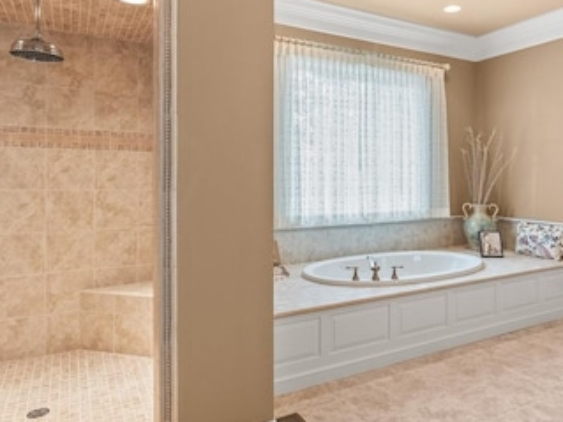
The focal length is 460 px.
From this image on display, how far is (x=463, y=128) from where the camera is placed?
4.69m

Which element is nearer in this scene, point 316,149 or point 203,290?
point 203,290

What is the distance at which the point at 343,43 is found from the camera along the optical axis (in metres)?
4.07

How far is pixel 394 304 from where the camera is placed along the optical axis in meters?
3.02

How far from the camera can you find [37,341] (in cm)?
335

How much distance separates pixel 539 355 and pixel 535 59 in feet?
9.23

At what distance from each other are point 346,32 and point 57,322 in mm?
3258

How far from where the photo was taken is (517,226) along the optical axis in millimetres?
4370

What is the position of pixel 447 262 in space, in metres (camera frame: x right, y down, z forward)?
(1.59, 0.47, 4.17)

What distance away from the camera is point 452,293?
3246mm

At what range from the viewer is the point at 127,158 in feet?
11.7

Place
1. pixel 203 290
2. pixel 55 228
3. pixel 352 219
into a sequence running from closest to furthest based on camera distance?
pixel 203 290, pixel 55 228, pixel 352 219

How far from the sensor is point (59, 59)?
2.75m

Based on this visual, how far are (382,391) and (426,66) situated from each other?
124 inches

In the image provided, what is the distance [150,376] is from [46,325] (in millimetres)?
906

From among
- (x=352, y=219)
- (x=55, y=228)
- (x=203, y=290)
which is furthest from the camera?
(x=352, y=219)

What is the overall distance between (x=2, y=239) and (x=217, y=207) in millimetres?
2037

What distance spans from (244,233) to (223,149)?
37 centimetres

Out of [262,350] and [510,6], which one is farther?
[510,6]

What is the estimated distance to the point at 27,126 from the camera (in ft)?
10.7

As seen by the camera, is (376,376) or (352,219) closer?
(376,376)

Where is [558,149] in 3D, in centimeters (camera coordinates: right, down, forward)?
(262, -59, 398)

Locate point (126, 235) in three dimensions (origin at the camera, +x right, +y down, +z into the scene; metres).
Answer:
(-1.12, 0.17, 3.58)
